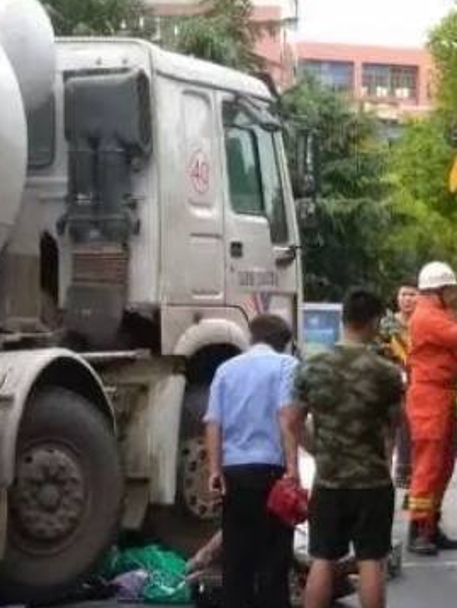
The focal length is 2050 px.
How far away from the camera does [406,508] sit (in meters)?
14.6

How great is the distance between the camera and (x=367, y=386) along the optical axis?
9.35 meters

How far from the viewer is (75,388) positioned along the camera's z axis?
1147 centimetres

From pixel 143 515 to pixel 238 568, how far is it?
2.38m

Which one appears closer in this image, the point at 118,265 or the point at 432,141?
the point at 118,265

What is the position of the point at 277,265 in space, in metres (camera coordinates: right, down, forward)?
(0.32, -0.25, 13.41)

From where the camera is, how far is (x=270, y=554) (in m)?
10.0

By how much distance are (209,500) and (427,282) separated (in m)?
2.04

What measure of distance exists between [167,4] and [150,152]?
57843 mm

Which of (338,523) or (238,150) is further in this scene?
(238,150)

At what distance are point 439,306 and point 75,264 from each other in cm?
253

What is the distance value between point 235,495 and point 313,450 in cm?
80

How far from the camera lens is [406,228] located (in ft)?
166

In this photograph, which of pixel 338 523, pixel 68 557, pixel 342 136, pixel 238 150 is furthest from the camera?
pixel 342 136

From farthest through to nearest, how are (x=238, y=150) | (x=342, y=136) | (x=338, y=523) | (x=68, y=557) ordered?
(x=342, y=136)
(x=238, y=150)
(x=68, y=557)
(x=338, y=523)

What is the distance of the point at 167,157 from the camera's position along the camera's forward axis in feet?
40.6

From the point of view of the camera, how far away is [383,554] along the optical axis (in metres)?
9.23

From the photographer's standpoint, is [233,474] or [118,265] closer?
[233,474]

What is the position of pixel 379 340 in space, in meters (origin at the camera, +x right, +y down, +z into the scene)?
(0.74, 0.18, 9.97)

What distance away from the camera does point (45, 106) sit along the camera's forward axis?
11.8m

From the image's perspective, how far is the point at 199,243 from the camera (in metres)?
12.6

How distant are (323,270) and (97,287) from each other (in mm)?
35338

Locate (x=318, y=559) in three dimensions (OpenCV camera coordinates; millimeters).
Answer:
(412, 1170, 9348)
